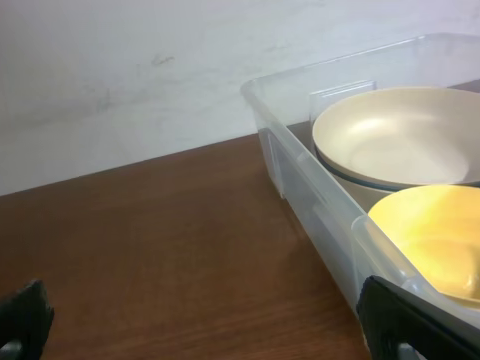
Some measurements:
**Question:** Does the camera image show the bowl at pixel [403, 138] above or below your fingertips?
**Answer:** Above.

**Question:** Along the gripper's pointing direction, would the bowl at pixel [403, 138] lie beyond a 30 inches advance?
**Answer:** No.

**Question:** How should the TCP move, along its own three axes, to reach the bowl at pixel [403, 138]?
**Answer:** 9.7 inches to the right, 2.3 inches down, 12.7 inches forward.

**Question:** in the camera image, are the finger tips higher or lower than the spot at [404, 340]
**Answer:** Higher.

